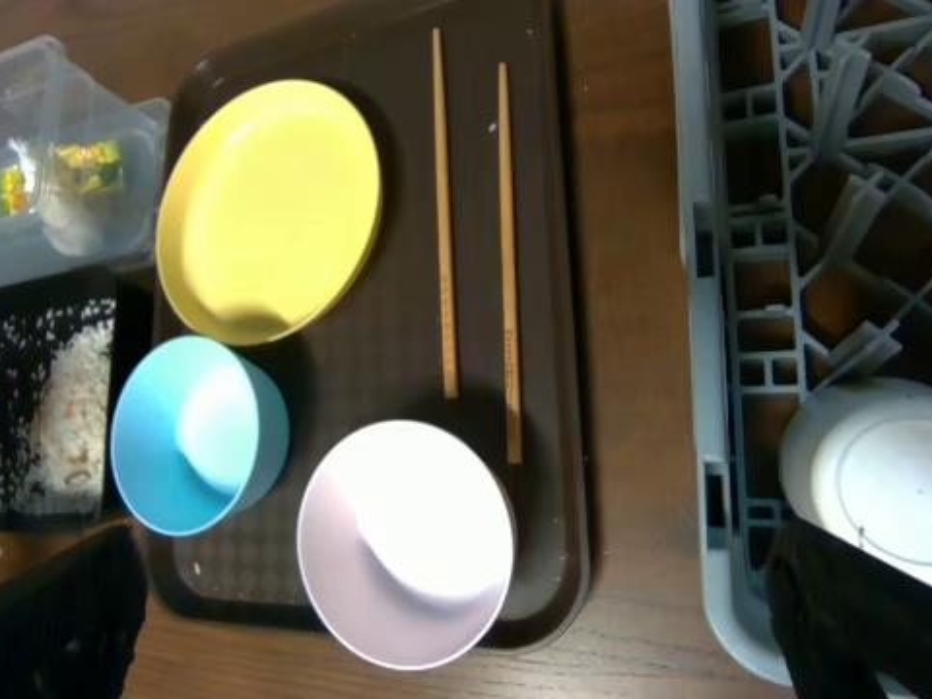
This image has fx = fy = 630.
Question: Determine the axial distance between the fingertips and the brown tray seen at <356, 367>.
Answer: 278mm

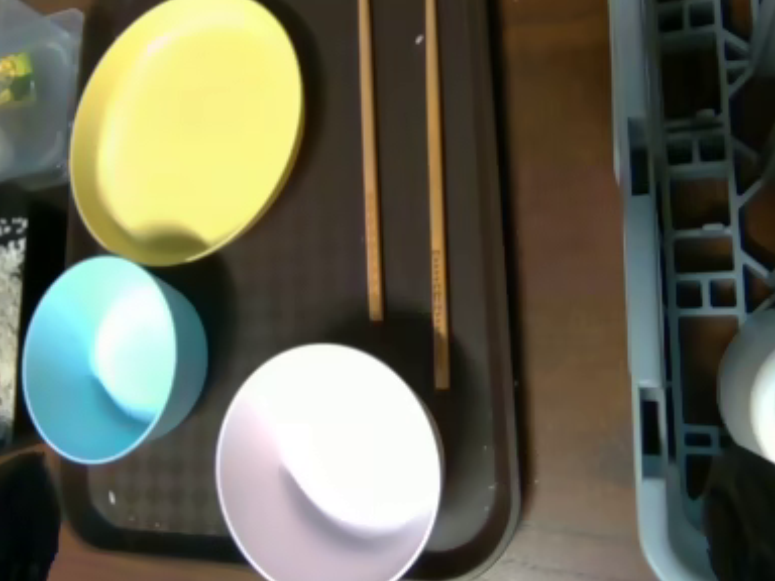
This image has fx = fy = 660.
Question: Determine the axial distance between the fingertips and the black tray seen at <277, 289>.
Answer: 277mm

